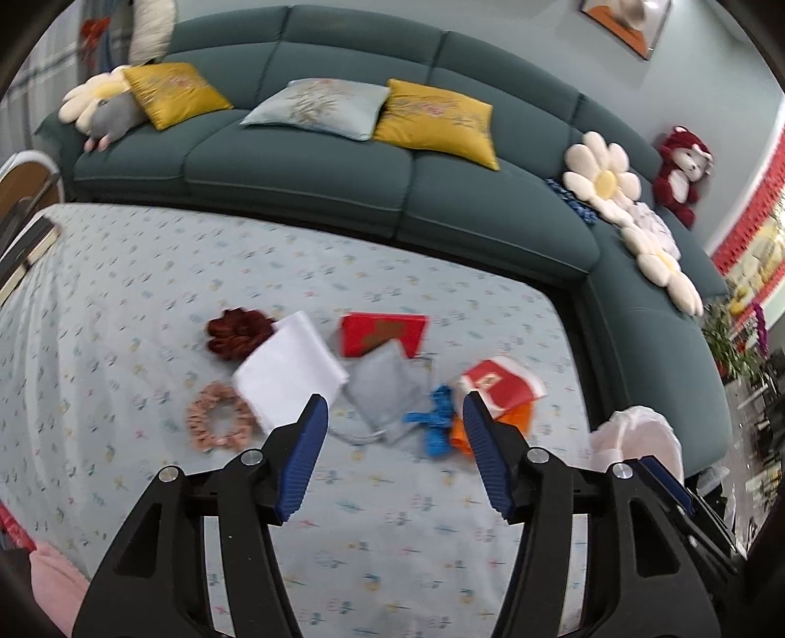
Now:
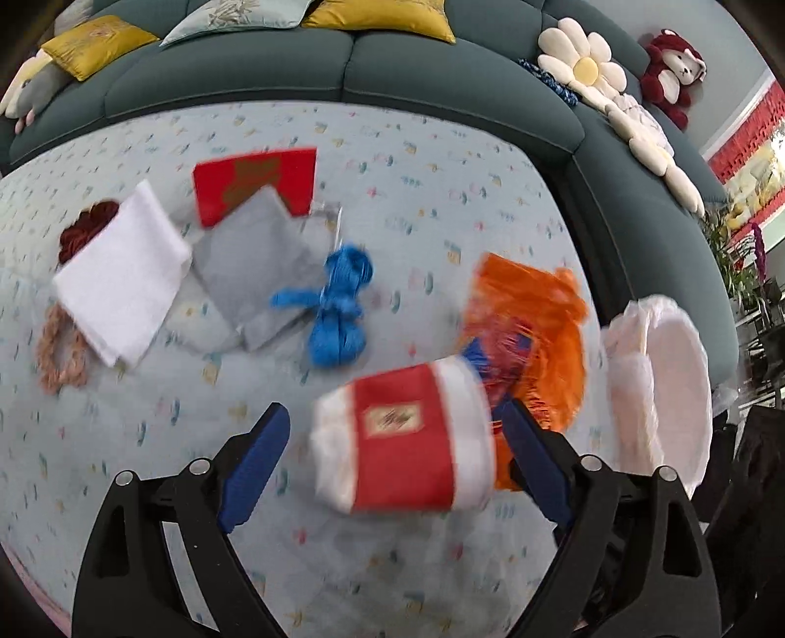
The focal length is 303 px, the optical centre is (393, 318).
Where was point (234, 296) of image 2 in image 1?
[373, 409]
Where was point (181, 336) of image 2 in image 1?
[335, 429]
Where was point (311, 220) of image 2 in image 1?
[416, 361]
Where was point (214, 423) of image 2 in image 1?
[361, 485]
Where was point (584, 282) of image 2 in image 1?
[581, 402]
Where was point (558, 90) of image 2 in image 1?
[579, 210]
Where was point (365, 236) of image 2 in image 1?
[449, 376]
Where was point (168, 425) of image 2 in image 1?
[326, 485]
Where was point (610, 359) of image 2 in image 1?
[594, 453]
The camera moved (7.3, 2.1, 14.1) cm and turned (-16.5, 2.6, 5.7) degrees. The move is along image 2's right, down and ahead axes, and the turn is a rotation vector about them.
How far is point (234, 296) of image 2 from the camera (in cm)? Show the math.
Same point in image 1: (373, 409)
Lens distortion: too large to triangulate
Depth by eye ≈ 17.7 cm
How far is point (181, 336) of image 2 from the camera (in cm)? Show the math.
Same point in image 1: (335, 429)
Lens distortion: too large to triangulate
Depth by eye ≈ 16.0 cm
